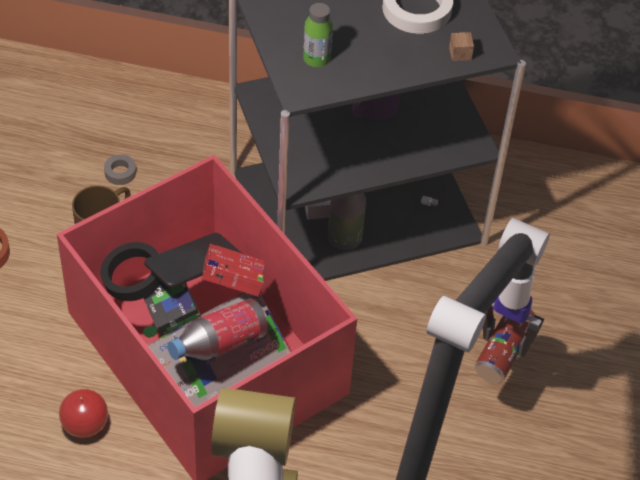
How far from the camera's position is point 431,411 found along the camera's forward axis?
2029mm

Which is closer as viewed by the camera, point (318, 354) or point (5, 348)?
point (318, 354)

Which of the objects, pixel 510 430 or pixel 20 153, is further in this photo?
pixel 20 153

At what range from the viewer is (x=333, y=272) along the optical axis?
2.675 meters

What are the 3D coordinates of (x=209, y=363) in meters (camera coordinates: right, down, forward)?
(-0.175, 0.196, 2.432)

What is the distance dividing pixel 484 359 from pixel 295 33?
59.4 cm

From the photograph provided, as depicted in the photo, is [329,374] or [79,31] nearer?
[329,374]

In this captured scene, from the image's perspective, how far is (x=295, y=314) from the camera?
2556 mm

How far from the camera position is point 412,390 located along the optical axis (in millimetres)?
2546

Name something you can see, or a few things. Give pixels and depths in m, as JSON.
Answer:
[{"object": "can", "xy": [501, 350], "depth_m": 2.439}]

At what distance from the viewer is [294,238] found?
2717mm

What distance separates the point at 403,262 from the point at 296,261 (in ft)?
1.052

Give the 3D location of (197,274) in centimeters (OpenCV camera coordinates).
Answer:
(-19.6, 5.5, 245.4)

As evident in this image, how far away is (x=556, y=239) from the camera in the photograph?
2753 mm

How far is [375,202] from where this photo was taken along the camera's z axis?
109.22 inches

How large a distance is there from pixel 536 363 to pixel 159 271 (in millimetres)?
658

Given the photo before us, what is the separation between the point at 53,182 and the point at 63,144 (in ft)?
0.302

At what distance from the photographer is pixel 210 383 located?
2.428 metres
